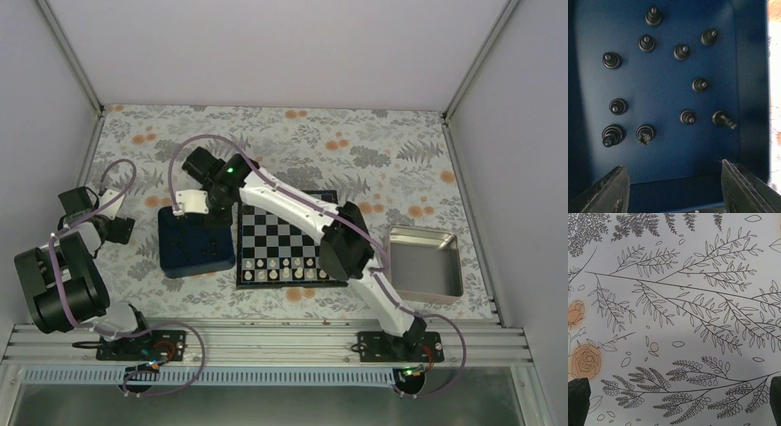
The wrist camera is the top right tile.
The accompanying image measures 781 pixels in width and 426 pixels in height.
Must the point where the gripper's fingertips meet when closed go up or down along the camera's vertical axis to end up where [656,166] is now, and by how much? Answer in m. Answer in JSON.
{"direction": "down", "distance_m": 0.027}

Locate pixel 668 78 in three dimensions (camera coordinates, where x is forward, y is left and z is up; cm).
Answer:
(19.0, 0.6, 2.8)

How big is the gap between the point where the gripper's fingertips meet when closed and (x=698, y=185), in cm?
9.6

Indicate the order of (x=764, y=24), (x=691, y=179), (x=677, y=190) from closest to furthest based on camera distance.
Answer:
1. (x=764, y=24)
2. (x=677, y=190)
3. (x=691, y=179)

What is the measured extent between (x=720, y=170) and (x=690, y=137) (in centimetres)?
5.0

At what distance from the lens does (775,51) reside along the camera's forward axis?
0.205m

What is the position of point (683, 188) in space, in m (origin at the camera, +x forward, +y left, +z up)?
(0.178, -0.008, -0.076)

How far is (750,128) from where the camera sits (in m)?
0.179

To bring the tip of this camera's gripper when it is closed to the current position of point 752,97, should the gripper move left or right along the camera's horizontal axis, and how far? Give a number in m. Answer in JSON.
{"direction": "right", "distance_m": 0.068}

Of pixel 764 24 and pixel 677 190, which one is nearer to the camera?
pixel 764 24

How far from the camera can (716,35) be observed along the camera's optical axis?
17.7 cm

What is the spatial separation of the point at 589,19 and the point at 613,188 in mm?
160

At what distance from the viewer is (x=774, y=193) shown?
0.063 meters

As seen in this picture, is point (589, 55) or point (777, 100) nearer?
point (589, 55)

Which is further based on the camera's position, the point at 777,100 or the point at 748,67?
the point at 777,100

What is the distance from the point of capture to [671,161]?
19.7cm

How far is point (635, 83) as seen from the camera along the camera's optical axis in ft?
0.610

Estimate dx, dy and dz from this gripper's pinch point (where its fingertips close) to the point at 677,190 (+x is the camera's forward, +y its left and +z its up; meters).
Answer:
(0.078, 0.000, -0.042)

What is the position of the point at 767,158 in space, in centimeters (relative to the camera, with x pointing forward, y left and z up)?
(15.4, -7.6, -4.3)

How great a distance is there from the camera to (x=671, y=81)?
191 millimetres

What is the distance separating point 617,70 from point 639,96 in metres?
0.032

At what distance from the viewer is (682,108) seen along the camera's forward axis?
0.194m

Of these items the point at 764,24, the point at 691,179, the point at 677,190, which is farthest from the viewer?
the point at 691,179

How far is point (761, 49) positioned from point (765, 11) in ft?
0.092

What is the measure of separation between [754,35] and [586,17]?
0.151 m

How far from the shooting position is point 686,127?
0.196 metres

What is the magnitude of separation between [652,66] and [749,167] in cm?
13.7
